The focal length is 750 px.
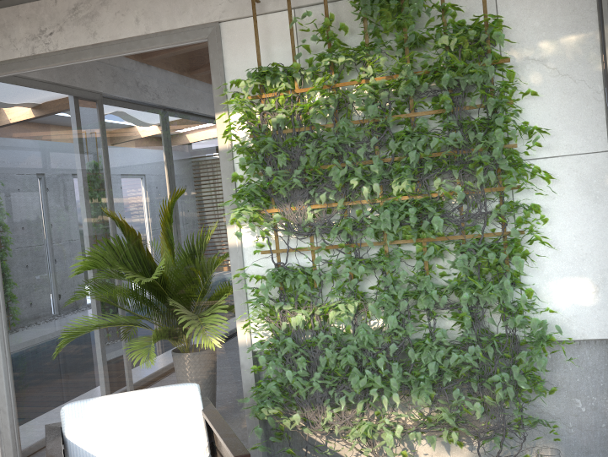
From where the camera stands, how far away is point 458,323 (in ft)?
13.0

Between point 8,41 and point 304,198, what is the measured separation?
219 cm

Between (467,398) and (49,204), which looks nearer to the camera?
(467,398)

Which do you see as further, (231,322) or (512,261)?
(231,322)

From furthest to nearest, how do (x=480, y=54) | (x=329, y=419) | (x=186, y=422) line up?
(x=329, y=419) > (x=480, y=54) > (x=186, y=422)

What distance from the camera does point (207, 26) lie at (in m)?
4.28

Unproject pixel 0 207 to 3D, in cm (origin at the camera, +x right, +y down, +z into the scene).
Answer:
(-198, -14, 477)

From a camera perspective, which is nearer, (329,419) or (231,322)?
(329,419)

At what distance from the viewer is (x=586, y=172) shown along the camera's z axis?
383 centimetres

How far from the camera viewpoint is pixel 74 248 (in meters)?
4.65

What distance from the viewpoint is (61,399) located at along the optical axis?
475 centimetres

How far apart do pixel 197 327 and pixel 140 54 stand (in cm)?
167

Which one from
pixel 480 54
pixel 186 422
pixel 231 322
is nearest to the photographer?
pixel 186 422

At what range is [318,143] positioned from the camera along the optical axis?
4071mm

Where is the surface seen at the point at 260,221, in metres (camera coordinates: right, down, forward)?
(-0.24, -0.04, 4.17)

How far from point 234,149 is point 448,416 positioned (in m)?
1.80

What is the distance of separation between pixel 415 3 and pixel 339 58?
458 millimetres

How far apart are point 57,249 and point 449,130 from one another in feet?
8.28

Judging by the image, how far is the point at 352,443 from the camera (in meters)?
4.31

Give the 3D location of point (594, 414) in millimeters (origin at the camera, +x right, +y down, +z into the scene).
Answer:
(1506, 963, 3964)

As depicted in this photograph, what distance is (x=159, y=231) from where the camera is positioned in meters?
4.49

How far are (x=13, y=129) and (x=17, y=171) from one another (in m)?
0.27

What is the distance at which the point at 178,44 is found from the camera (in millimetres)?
4370
